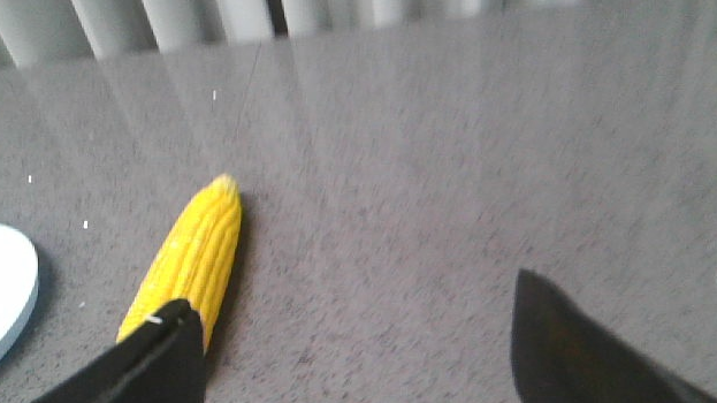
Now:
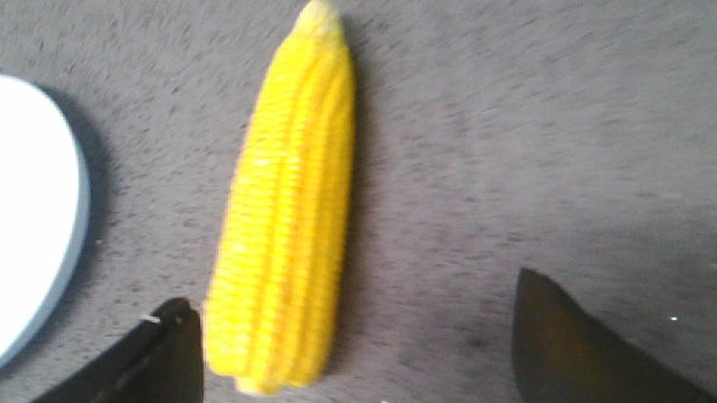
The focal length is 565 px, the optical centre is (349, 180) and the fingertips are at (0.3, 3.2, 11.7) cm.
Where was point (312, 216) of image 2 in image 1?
[203, 272]
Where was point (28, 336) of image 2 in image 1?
out of view
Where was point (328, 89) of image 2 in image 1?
[225, 213]
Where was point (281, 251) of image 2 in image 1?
[179, 287]
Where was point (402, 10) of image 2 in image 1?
[280, 189]
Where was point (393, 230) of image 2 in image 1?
[257, 302]
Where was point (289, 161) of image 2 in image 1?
[192, 245]
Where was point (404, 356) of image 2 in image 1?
[254, 374]
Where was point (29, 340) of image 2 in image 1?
out of view
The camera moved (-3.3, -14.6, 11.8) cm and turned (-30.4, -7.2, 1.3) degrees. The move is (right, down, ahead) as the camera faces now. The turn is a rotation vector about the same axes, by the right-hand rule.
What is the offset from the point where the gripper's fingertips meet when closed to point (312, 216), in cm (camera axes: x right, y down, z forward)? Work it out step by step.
In image 1: (203, 272)
Lens distortion: small
Without the rotation = (203, 272) rotated by (30.4, 7.2, -1.3) degrees = (271, -35)
Disparity in y = -35 - 216 = -251 px
Pixels from centre = -35 - 180 = -215 px
Depth = (focal length × move down - pixels from centre × move ahead) / disparity = (565 × (-14.6) - (-215) × 11.8) / (-251) = (-8249 - (-2537)) / (-251) = -5712 / (-251) = 22.8 cm
Right of the camera = (x - centre x) × depth / focal length = (312 - 349) × 22.8 / 565 = -1.5 cm
Down from the camera = (y - centre y) × depth / focal length = (216 - 180) × 22.8 / 565 = 1.5 cm
From the fingertips = (right, down, depth) - fingertips = (-1.5, 1.5, 22.8) - (0.3, 3.2, 11.7) = (-1.8, -1.7, 11.1) cm
If I closed now, would that point be between the fingertips? no
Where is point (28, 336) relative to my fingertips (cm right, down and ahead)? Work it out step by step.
In image 1: out of view, so can't triangulate
Depth ≈ 27.6 cm
Right of the camera ≈ -15.5 cm
Down from the camera ≈ 7.6 cm
From the fingertips = (right, down, depth) - fingertips = (-15.5, 7.6, 27.6) - (0.3, 3.2, 11.7) = (-15.8, 4.4, 15.9) cm
If I closed now, would that point be between the fingertips? no
